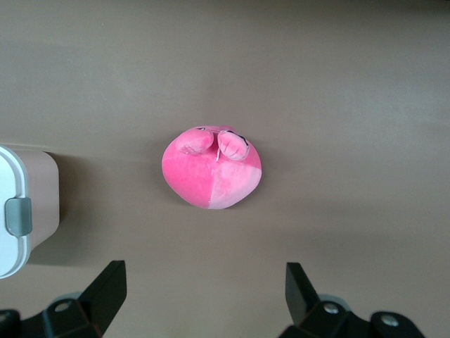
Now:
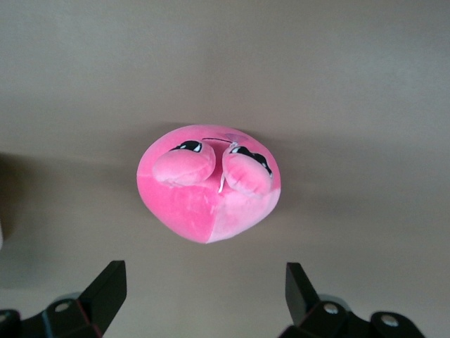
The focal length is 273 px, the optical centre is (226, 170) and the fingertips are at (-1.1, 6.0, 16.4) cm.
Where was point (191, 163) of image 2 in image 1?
[199, 134]
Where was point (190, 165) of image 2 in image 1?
[198, 135]
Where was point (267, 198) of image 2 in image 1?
[249, 169]
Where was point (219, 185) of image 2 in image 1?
[216, 156]
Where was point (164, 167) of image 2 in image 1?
[183, 137]
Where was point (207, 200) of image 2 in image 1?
[209, 166]
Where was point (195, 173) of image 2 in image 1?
[201, 140]
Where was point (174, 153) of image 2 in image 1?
[189, 132]
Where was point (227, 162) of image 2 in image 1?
[220, 136]
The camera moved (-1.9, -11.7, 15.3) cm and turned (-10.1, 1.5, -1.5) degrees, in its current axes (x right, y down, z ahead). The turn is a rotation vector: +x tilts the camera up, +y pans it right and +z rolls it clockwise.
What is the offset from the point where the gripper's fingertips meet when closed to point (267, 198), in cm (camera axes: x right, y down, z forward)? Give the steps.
Match in image 1: (249, 169)
Lens distortion: small
Without the rotation = (249, 169) rotated by (10.1, -1.5, 1.5) degrees = (243, 121)
Parallax in y = 121 - 198 = -77 px
Pixels from centre = 121 - 170 = -49 px
Depth = (focal length · move down - pixels from centre · move ahead) / parallax = (273 · (-11.7) - (-49) · 15.3) / (-77) = (-3194.1 - (-749.7)) / (-77) = -2444.4 / (-77) = 31.7 cm
Right of the camera = (x - centre x) · depth / focal length = (267 - 226) · 31.7 / 273 = 4.8 cm
Down from the camera = (y - centre y) · depth / focal length = (198 - 170) · 31.7 / 273 = 3.3 cm
Offset = (right, down, depth) - fingertips = (4.8, 3.3, 31.7) - (-1.1, 6.0, 16.4) = (5.9, -2.7, 15.3) cm
Between the fingers? no
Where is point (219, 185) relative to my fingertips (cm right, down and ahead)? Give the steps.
Match in image 1: (216, 156)
Lens distortion: small
Without the rotation = (216, 156) rotated by (10.1, -1.5, 1.5) degrees = (209, 106)
Parallax in y = 106 - 185 = -79 px
Pixels from centre = 106 - 170 = -64 px
Depth = (focal length · move down - pixels from centre · move ahead) / parallax = (273 · (-11.7) - (-64) · 15.3) / (-79) = (-3194.1 - (-979.2)) / (-79) = -2214.9 / (-79) = 28.0 cm
Right of the camera = (x - centre x) · depth / focal length = (219 - 226) · 28.0 / 273 = -0.7 cm
Down from the camera = (y - centre y) · depth / focal length = (185 - 170) · 28.0 / 273 = 1.5 cm
Offset = (right, down, depth) - fingertips = (-0.7, 1.5, 28.0) - (-1.1, 6.0, 16.4) = (0.4, -4.5, 11.6) cm
Between the fingers? no
